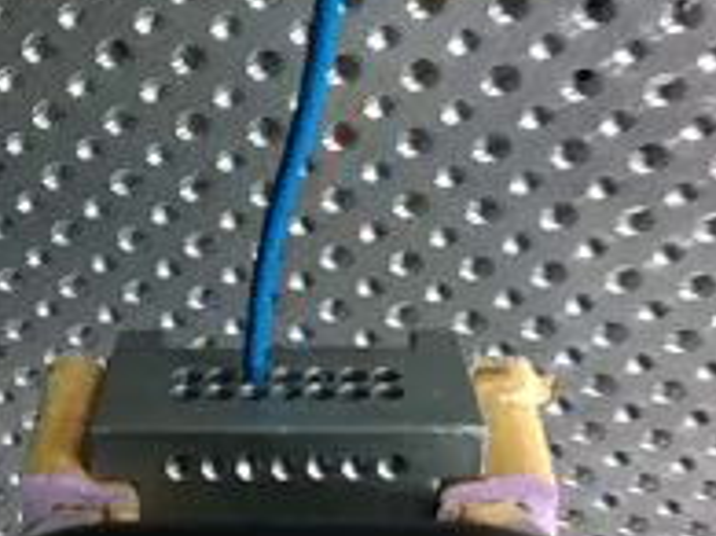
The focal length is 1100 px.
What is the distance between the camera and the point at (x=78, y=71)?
roughly 28.8 centimeters
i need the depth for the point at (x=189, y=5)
roughly 27.5 centimeters
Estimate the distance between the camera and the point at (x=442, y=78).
roughly 28.3 centimeters
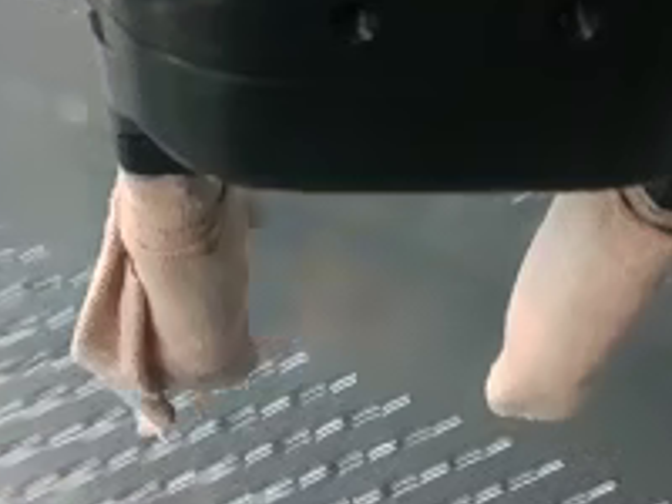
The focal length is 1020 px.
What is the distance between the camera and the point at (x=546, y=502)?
roughly 35.9 centimeters
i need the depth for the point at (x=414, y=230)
roughly 41.4 centimeters
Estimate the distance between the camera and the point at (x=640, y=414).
roughly 39.0 centimeters
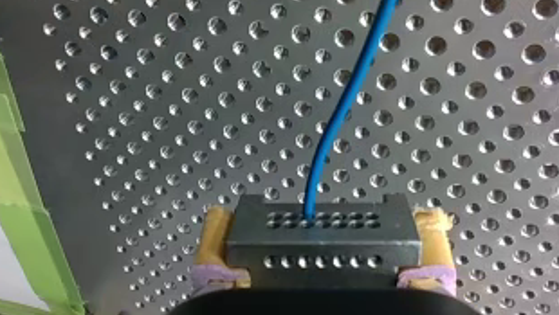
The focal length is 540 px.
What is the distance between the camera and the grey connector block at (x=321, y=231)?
roughly 11.4 centimeters
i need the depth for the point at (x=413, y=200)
roughly 28.7 centimeters
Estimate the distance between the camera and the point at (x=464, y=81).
roughly 23.7 centimeters
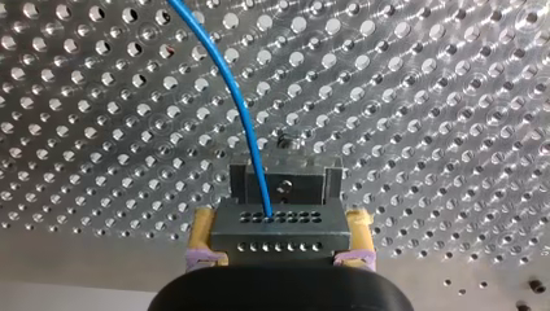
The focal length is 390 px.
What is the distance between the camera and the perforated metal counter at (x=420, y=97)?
roughly 24.6 centimeters
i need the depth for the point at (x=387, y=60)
roughly 23.5 centimeters
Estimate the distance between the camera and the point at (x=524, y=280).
roughly 31.9 centimeters
